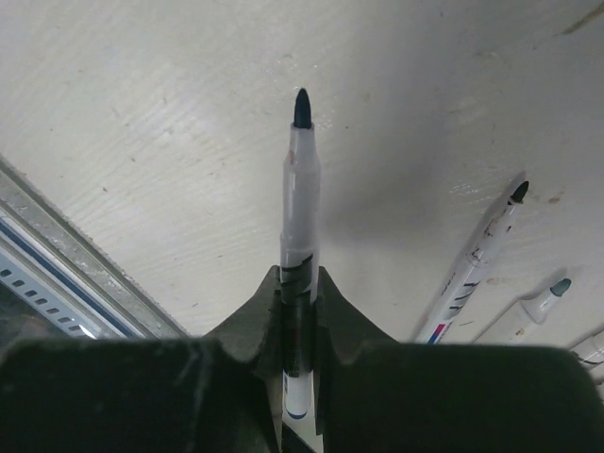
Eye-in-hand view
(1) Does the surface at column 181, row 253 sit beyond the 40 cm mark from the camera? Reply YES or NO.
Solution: NO.
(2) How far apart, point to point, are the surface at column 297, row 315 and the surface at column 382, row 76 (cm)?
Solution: 7.7 cm.
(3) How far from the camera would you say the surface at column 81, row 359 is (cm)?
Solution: 3.3 cm.
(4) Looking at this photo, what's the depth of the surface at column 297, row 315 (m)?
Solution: 0.106 m.
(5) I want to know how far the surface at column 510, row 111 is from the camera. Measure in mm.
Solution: 110 mm.
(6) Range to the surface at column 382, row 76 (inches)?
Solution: 4.4 in.
